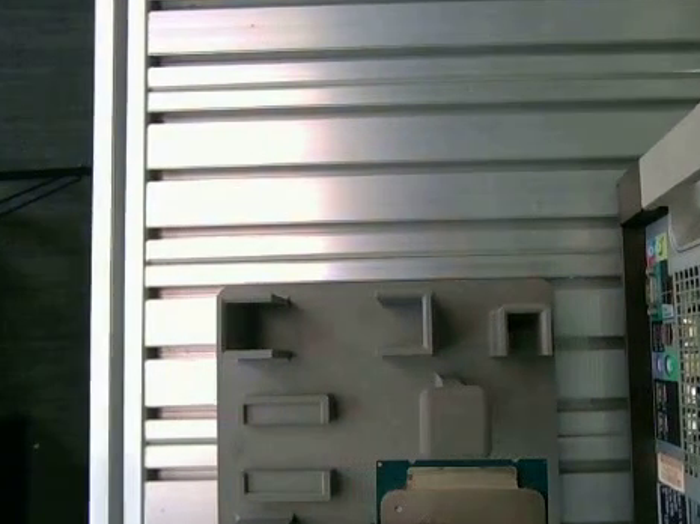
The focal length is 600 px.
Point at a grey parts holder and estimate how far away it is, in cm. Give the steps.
Location: (342, 377)
Opposite edges: (218, 442), (556, 434)
Apparent size = sqrt((556 - 218)^2 + (442 - 434)^2) = 338 px
Real size ≈ 21.7 cm
Distance from the camera = focal length * real size / apparent size = 600 * 21.7 / 338 = 38.5 cm
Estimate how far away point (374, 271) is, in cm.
39.4
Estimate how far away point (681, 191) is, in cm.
30.3
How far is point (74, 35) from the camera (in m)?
1.286
